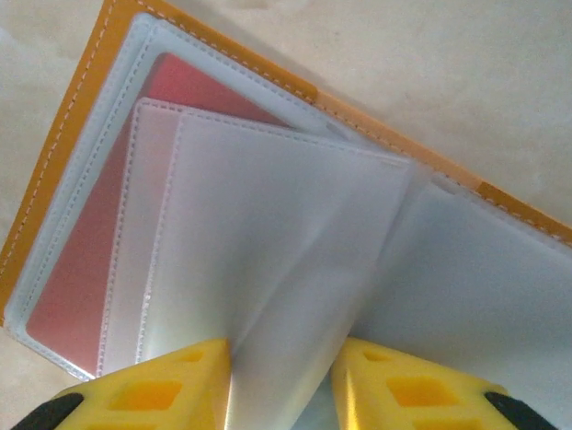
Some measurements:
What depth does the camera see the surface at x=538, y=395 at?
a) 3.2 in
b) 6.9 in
a
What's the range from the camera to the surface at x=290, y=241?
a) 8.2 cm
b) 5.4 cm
a
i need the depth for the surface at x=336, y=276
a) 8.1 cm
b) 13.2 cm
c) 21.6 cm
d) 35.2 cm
a
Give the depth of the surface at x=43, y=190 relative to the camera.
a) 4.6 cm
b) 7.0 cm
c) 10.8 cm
c
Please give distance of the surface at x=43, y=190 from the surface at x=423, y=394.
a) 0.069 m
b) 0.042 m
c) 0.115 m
c
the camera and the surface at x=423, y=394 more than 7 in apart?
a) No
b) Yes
a
